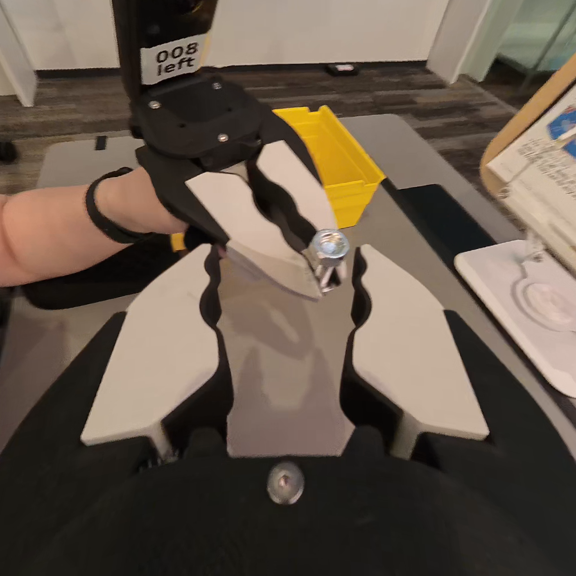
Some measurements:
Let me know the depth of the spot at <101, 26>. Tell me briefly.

That's 78.3 inches.

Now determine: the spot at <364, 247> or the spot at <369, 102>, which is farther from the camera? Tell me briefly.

It would be the spot at <369, 102>.

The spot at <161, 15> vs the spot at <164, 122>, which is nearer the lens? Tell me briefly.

The spot at <161, 15>, it seems.

